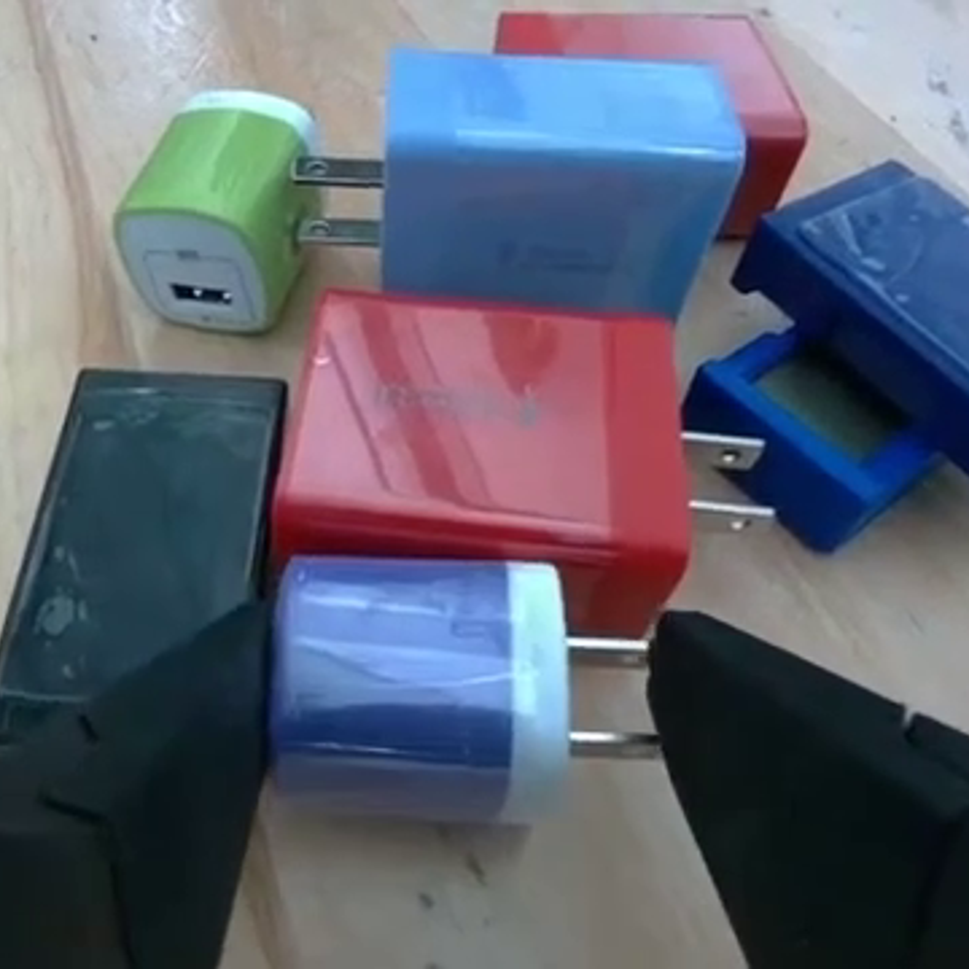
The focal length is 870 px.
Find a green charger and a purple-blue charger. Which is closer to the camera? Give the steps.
Green charger: at (213, 243), depth ≈ 14.8 cm
Purple-blue charger: at (397, 685), depth ≈ 10.2 cm
Comparison: 10.2 < 14.8
Answer: purple-blue charger
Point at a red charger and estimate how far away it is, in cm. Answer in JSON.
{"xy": [491, 461], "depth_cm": 12.1}
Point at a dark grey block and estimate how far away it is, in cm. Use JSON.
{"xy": [135, 542], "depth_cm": 12.2}
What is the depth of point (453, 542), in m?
0.116
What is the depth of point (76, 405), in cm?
13.6
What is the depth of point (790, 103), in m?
0.168
